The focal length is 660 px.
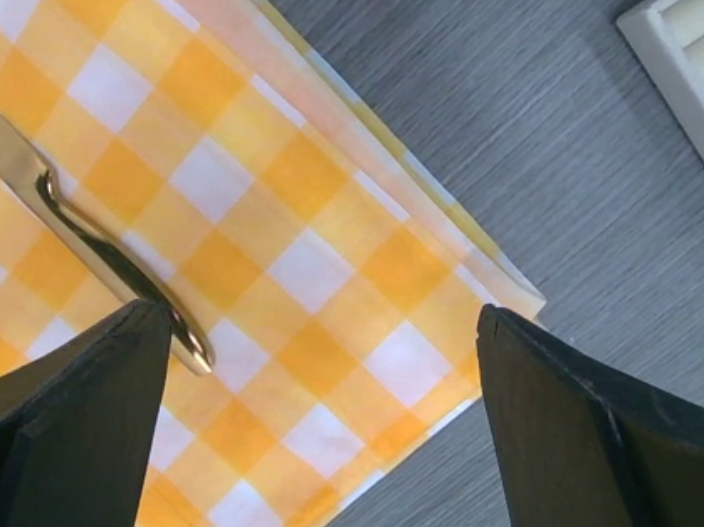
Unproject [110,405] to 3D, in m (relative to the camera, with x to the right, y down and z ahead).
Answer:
(-0.040, 0.024, 0.109)

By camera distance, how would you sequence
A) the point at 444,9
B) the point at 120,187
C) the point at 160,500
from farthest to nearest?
the point at 160,500 → the point at 120,187 → the point at 444,9

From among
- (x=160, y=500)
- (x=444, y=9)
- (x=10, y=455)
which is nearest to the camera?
(x=10, y=455)

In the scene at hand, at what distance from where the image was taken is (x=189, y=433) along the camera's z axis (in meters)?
0.281

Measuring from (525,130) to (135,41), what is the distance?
5.90 inches

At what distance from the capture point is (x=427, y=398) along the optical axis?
0.261m

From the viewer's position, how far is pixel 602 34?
235mm

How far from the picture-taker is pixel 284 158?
0.250 m

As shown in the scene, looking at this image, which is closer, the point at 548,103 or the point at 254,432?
the point at 548,103

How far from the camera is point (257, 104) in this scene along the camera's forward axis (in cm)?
24.6

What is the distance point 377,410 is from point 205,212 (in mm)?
104

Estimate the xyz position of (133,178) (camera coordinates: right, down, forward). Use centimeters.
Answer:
(-8.6, -3.4, 25.7)

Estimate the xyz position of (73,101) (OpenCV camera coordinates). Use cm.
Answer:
(-10.9, -6.3, 25.1)

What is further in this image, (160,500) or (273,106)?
(160,500)

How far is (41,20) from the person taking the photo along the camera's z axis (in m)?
0.244

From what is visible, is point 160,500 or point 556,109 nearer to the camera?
point 556,109

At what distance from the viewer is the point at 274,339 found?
0.267m

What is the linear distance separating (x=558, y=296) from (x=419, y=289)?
2.16 inches

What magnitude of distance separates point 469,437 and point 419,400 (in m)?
0.032

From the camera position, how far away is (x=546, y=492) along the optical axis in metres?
0.106

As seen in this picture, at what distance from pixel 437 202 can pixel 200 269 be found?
0.319 feet

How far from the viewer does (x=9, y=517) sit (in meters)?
0.076
